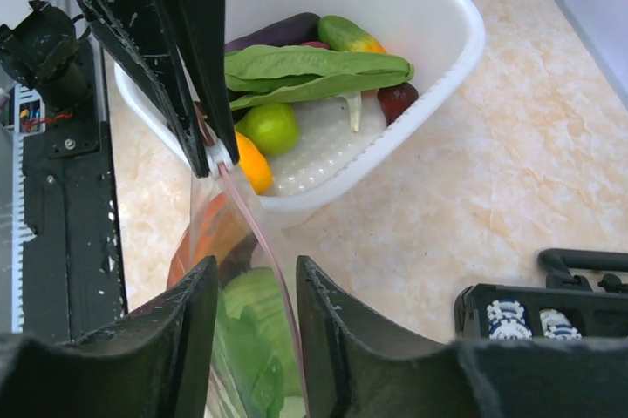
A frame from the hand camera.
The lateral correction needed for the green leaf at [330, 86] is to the right.
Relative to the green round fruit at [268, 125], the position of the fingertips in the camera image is lower.
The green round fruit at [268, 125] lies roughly 31.9 cm from the fingertips.
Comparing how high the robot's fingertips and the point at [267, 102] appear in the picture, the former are lower.
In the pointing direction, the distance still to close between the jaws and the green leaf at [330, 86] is 31.9 cm.
